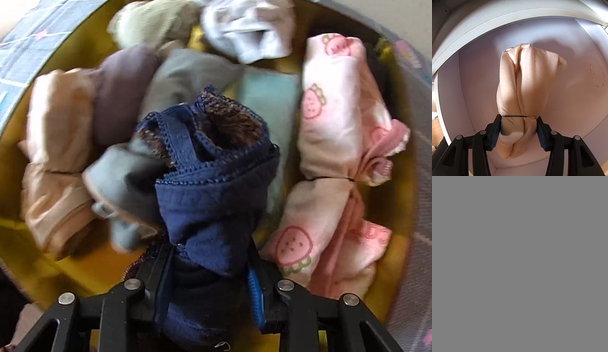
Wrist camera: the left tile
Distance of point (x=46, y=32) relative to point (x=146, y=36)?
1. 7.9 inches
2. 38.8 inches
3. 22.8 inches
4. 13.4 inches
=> 4
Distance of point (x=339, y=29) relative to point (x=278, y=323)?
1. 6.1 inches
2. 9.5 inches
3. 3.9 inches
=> 2
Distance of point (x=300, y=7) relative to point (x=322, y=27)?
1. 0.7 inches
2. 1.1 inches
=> 2
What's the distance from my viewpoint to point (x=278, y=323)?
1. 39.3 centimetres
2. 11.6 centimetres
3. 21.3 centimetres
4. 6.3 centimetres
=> 4
